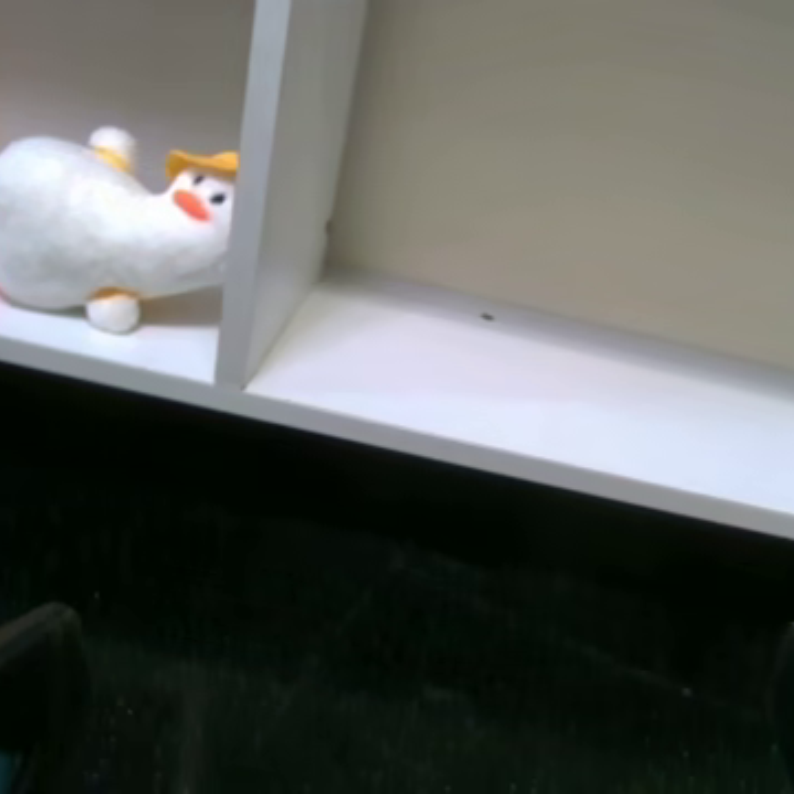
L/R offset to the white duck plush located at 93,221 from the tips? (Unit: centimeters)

15.0 centimeters left

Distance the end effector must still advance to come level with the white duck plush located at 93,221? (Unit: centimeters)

23.4 centimeters

